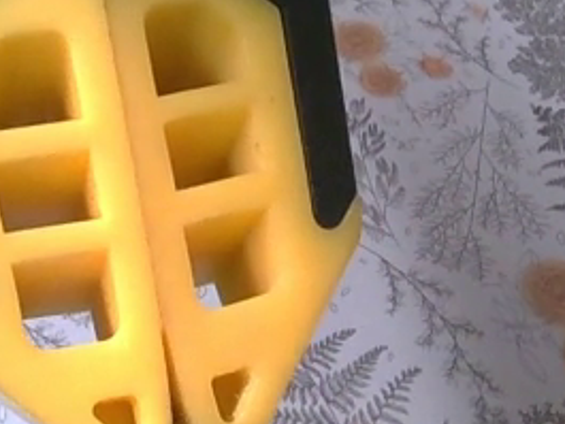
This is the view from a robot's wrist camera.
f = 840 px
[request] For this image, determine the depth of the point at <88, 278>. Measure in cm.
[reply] approximately 9.3 centimeters
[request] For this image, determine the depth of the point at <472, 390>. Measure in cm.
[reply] approximately 42.6 centimeters
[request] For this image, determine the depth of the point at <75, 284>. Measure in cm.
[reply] approximately 9.5 centimeters
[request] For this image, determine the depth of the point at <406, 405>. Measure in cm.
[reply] approximately 41.9 centimeters
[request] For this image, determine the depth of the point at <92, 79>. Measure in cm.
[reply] approximately 8.7 centimeters
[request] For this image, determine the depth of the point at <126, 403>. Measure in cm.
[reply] approximately 9.2 centimeters
